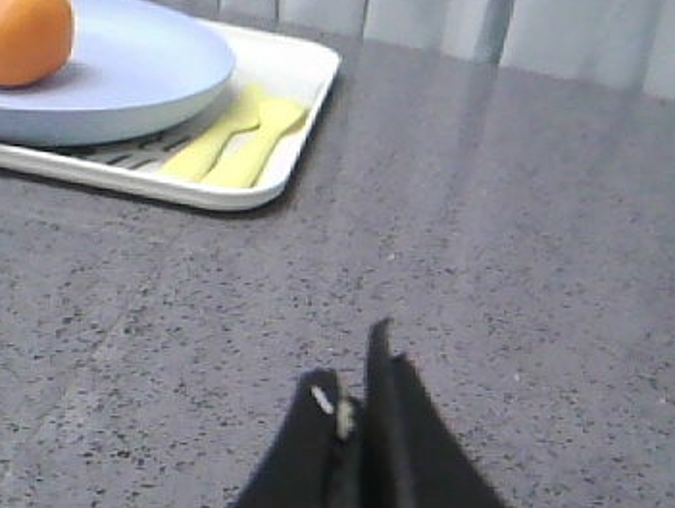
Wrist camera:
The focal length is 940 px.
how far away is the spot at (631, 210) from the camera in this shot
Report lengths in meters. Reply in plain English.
Somewhere near 0.525 m.
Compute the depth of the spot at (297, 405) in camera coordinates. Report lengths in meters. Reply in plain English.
Close to 0.104 m.
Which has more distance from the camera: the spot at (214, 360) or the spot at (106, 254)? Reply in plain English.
The spot at (106, 254) sits farther back.
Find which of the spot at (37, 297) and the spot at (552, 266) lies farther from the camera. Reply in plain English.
The spot at (552, 266) is more distant.
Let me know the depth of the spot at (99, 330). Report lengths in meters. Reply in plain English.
0.350 m, roughly.
